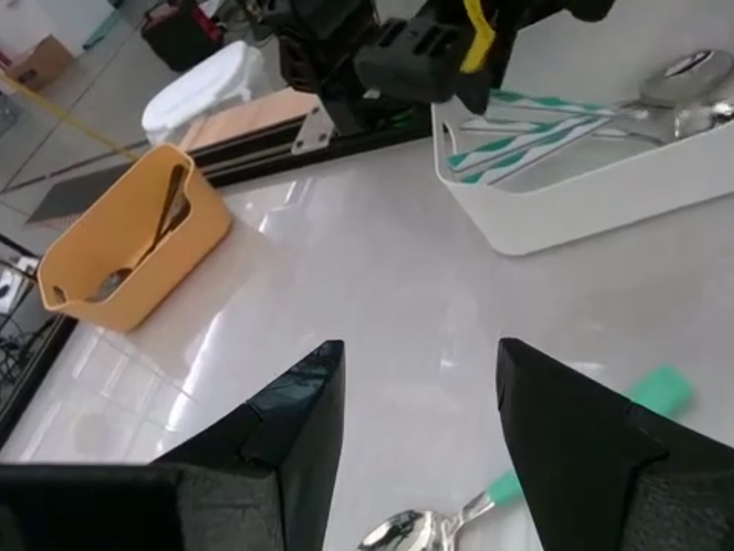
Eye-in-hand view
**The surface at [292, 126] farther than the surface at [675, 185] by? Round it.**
Approximately 13 inches

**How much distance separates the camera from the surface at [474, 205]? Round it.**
Approximately 12 inches

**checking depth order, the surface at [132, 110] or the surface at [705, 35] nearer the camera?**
The surface at [705, 35]

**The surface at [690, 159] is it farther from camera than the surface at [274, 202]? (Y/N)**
N

